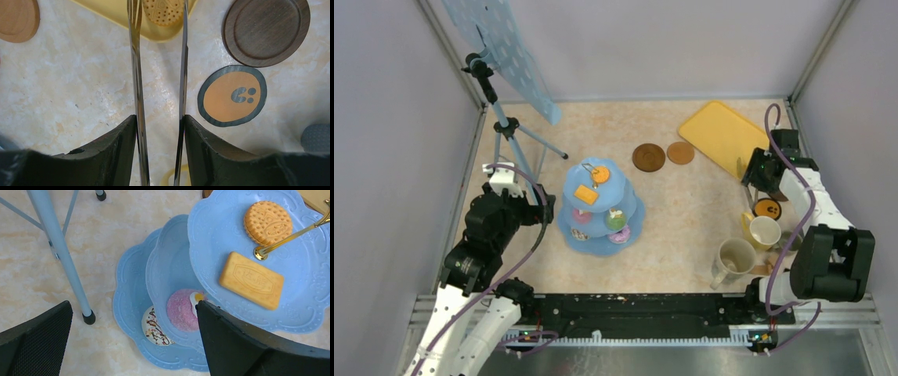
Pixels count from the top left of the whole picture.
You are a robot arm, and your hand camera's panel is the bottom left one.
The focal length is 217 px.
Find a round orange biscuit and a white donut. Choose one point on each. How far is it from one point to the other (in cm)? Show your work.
Round orange biscuit: at (267, 222), depth ≈ 20.7 cm
White donut: at (153, 328), depth ≈ 34.3 cm
Offset across the image ≈ 16.5 cm
Depth offset = 34.3 - 20.7 = 13.6 cm
Total distance = √(offset across the image² + depth offset²) = √(16.5² + 13.6²) = 21.4 cm
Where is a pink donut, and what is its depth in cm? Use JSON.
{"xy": [183, 309], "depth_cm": 25.8}
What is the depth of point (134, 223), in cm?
43.7
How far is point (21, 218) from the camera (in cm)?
40.5
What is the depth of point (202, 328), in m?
0.14
